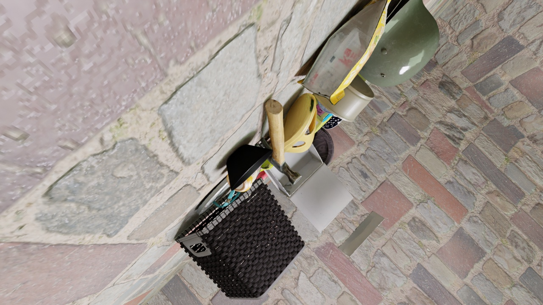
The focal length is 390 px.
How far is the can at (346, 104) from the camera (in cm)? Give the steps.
Edge pixels: (361, 78), (329, 112)
Real size across the view ≈ 10.7 cm
Size in pixels = √((361 - 329)² + (112 - 78)²) = 47 px
Depth = focal length · real size / size in pixels = 390 · 10.7 / 47 = 88.8 cm
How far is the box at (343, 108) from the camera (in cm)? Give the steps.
Edge pixels: (316, 117), (373, 93)
Real size across the view ≈ 17.9 cm
Size in pixels = √((373 - 316)² + (117 - 93)²) = 62 px
Depth = focal length · real size / size in pixels = 390 · 17.9 / 62 = 112.6 cm
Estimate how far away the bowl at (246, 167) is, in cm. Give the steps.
Edge pixels: (230, 189), (270, 149)
Real size across the view ≈ 12.1 cm
Size in pixels = √((270 - 230)² + (189 - 149)²) = 57 px
Depth = focal length · real size / size in pixels = 390 · 12.1 / 57 = 82.8 cm
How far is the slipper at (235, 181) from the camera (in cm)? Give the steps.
Edge pixels: (244, 144), (199, 214)
Real size across the view ≈ 21.9 cm
Size in pixels = √((244 - 199)² + (214 - 144)²) = 83 px
Depth = focal length · real size / size in pixels = 390 · 21.9 / 83 = 102.9 cm
